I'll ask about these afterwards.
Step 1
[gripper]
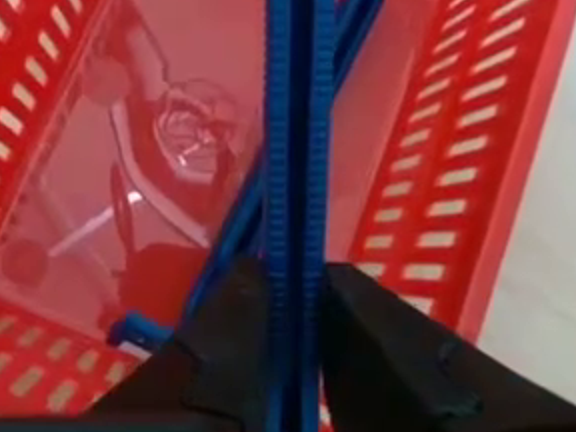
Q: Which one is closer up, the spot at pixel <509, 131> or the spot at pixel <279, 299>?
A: The spot at pixel <279, 299>
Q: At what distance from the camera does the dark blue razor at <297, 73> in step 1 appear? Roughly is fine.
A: 89 millimetres
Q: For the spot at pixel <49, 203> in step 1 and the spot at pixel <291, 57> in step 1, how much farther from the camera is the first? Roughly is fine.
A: 69 millimetres
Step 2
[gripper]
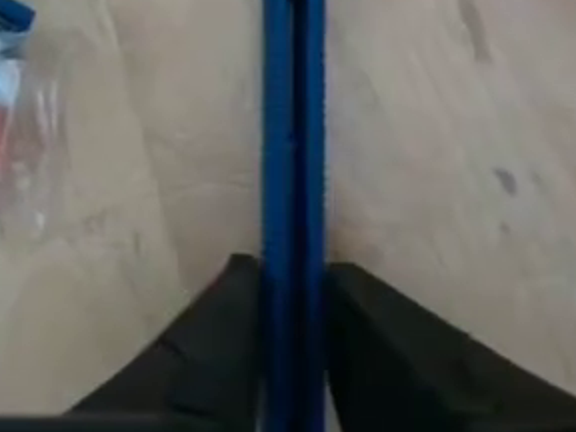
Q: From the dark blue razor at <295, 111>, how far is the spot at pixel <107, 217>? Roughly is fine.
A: 31 millimetres
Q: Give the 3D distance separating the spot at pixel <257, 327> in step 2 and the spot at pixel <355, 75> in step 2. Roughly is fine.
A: 39 millimetres
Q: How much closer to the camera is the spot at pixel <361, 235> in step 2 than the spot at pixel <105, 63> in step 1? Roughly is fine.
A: 68 millimetres
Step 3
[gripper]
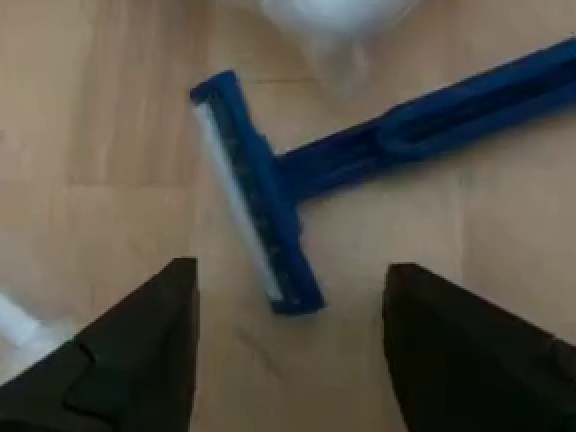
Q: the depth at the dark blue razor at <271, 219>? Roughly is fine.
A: 108 millimetres
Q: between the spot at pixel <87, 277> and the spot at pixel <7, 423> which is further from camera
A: The spot at pixel <87, 277>
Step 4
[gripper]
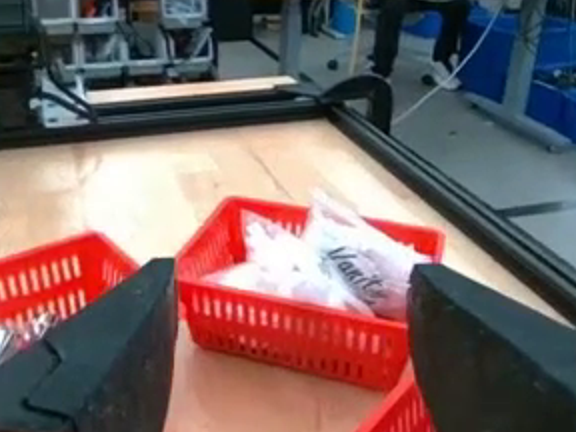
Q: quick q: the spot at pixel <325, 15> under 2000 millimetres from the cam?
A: No
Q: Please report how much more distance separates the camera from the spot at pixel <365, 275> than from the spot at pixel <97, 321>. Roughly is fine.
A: 296 millimetres
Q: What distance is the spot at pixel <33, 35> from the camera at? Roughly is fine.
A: 624 millimetres
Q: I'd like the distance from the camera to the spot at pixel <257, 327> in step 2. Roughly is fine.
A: 84 millimetres
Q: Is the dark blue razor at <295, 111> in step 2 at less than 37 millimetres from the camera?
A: No
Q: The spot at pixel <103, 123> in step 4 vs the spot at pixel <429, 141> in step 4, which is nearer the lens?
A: The spot at pixel <103, 123> in step 4
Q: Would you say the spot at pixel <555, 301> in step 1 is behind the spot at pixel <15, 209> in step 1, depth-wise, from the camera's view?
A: Yes
